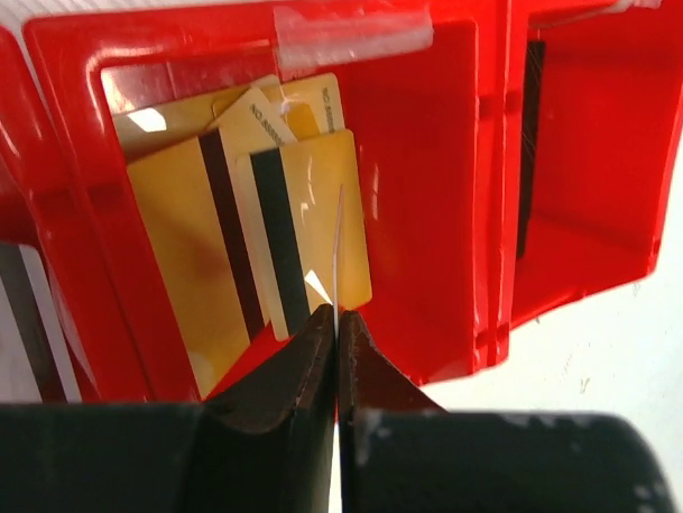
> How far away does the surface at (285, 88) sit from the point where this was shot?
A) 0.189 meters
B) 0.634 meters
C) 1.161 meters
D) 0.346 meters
A) 0.189 meters
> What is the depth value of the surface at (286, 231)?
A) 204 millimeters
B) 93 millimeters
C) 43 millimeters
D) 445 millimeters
A) 204 millimeters
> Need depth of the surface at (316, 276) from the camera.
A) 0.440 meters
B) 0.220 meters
B) 0.220 meters
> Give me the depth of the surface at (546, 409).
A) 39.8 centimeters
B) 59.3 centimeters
A) 39.8 centimeters
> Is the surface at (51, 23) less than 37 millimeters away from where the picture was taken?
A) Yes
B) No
B) No
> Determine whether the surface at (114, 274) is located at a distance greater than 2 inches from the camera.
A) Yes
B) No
A) Yes
